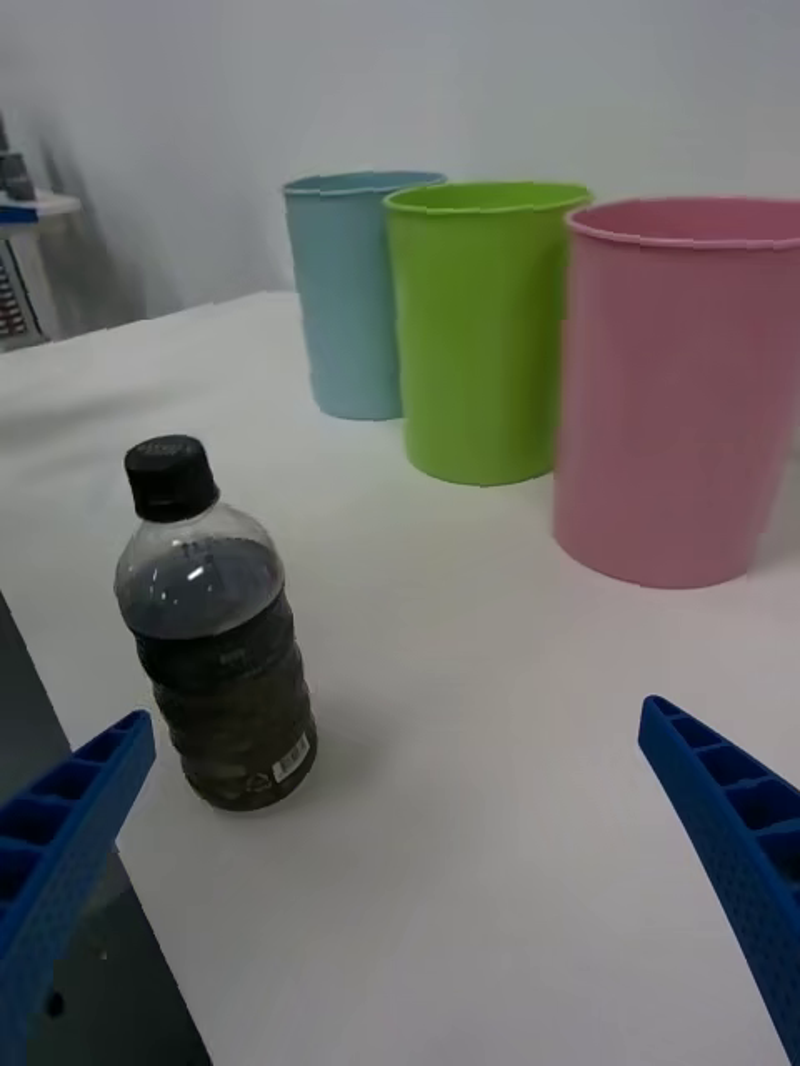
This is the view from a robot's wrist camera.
Prompt: What is the position of the bottle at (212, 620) expressed in the camera frame? Axes: x right, y down, z forward. Answer in cm.
Response: (-7.0, 3.2, 25.3)

